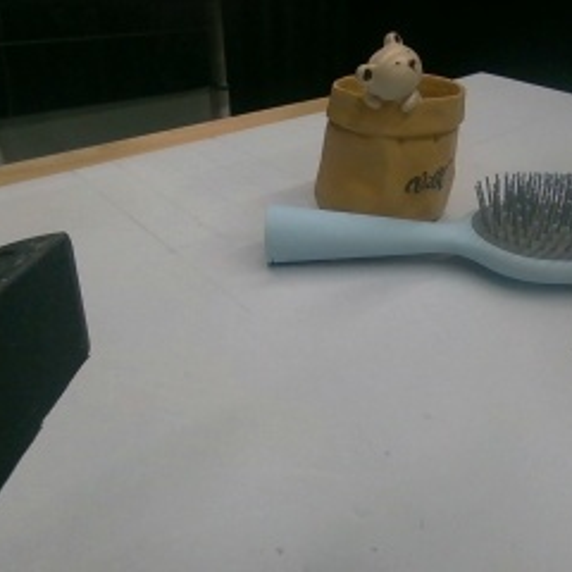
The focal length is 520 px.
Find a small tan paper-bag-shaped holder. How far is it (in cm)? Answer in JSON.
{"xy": [387, 170], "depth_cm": 27.5}
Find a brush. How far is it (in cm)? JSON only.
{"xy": [546, 215], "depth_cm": 25.4}
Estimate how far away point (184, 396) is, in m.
0.196
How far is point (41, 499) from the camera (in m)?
0.159
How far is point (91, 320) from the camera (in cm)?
23.3
